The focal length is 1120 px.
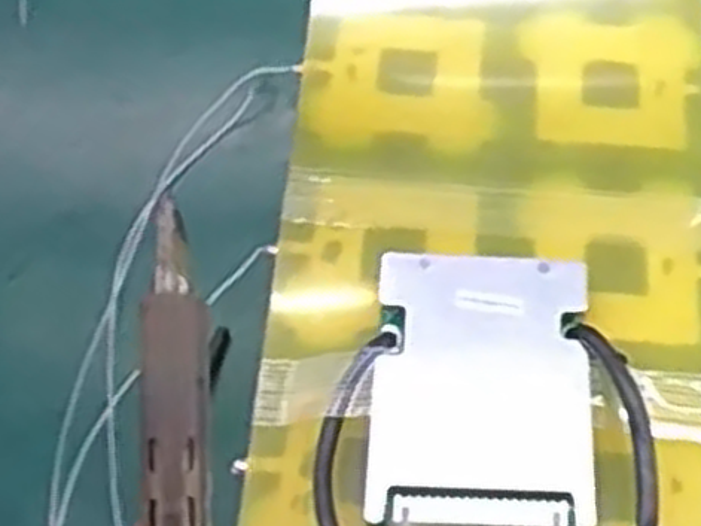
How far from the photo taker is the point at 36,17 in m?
0.567

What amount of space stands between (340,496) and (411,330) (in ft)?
0.166

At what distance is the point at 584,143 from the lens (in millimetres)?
362

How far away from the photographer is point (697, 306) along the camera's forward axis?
0.331m

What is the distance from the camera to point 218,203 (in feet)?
1.755

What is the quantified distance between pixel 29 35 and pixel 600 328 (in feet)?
1.193

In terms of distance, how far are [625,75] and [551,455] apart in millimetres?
141

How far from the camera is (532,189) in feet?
1.162

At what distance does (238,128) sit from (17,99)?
11.4cm

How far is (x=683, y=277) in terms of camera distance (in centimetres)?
33.5

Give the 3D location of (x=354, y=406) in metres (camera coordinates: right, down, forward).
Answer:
(0.002, 0.039, 0.310)

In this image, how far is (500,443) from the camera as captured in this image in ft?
0.989

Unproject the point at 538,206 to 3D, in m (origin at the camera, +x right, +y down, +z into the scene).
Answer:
(0.059, -0.018, 0.351)

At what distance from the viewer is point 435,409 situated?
30.8 centimetres

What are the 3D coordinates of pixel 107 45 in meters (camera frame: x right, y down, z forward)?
(-0.123, -0.111, 0.585)

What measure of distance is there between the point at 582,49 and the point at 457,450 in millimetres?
152

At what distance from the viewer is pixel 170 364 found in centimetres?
19.7
